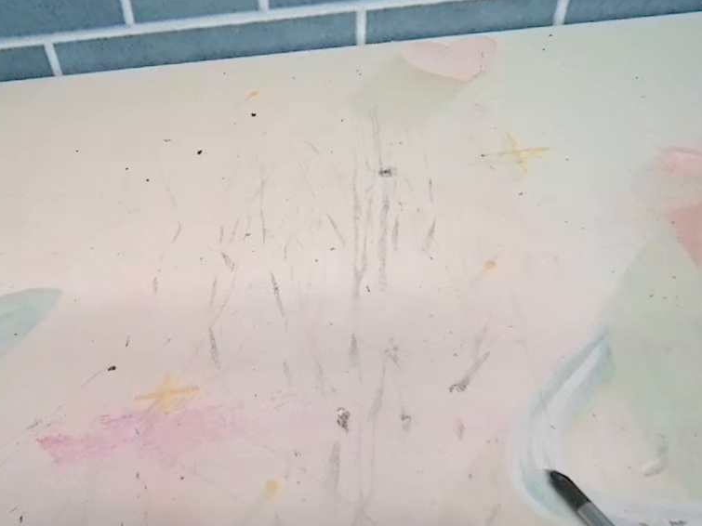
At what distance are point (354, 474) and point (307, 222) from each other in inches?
4.81

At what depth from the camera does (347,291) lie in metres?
0.260

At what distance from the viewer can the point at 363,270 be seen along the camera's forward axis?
0.268 meters

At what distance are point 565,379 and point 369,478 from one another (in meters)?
0.077

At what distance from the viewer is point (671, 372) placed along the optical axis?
0.765ft

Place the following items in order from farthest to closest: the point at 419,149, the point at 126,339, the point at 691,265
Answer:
the point at 419,149 → the point at 691,265 → the point at 126,339

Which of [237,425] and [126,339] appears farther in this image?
[126,339]

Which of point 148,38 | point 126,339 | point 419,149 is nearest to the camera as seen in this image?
point 126,339

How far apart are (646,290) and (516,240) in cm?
5.0

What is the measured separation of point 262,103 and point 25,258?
16.0 cm

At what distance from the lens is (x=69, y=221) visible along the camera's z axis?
297 mm

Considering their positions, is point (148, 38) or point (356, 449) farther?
point (148, 38)

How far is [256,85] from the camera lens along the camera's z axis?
0.383 m

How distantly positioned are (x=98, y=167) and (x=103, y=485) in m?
0.189

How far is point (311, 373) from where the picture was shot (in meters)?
0.230

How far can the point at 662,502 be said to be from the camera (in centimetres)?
19.9

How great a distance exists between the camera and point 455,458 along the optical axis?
0.207m

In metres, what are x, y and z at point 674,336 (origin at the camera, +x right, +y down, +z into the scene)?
(0.111, 0.026, 0.244)

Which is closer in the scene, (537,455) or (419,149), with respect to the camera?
(537,455)

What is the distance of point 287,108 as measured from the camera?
36.4 cm

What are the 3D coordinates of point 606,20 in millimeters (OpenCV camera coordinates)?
(153, -139, 439)

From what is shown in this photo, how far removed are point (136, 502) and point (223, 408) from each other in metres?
0.043

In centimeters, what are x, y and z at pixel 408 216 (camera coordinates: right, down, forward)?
(2.2, -1.8, 29.2)
